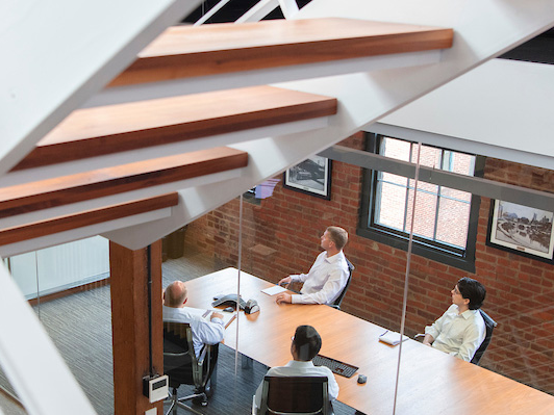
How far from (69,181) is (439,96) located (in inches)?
76.5

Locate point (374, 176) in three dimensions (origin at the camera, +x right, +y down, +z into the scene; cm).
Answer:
(46, -15, 382)

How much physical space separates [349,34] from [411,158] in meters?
2.26

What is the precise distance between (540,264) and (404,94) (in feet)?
5.97

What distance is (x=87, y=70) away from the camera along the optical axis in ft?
3.06

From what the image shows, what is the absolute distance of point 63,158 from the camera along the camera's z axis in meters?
1.43

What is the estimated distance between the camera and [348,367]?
3999 millimetres

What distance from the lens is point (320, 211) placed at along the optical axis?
158 inches

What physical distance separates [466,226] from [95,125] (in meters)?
2.29

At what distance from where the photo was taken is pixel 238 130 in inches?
63.9

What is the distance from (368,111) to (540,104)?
1492mm

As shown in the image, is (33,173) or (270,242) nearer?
(33,173)

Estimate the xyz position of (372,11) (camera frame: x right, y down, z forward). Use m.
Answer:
(0.20, -0.43, 1.74)

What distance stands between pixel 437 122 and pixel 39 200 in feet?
6.73

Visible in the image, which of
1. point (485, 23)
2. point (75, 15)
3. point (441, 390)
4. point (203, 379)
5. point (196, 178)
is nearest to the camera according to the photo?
point (75, 15)

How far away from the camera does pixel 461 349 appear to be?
11.8 feet

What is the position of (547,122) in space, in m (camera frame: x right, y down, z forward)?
(1.02, -0.32, 3.10)

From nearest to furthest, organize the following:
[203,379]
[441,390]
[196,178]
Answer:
[196,178] < [441,390] < [203,379]

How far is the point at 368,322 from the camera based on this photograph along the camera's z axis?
3899 mm

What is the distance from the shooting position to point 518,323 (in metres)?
3.40

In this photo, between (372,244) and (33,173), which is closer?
(33,173)

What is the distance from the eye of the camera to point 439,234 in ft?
11.7
